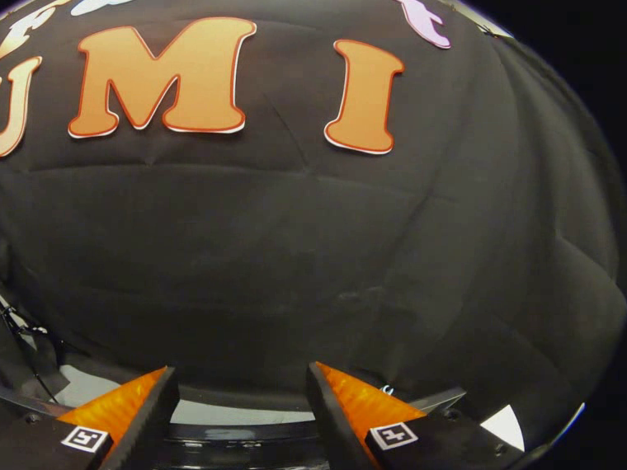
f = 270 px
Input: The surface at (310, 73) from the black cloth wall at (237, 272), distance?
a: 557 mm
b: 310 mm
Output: a
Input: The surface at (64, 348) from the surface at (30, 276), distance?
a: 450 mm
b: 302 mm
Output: a
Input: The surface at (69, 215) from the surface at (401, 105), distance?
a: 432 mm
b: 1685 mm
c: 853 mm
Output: c
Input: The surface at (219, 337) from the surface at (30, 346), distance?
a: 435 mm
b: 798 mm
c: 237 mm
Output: b
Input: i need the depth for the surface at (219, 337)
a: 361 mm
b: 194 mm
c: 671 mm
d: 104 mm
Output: c
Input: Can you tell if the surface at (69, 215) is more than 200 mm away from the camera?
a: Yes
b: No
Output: a
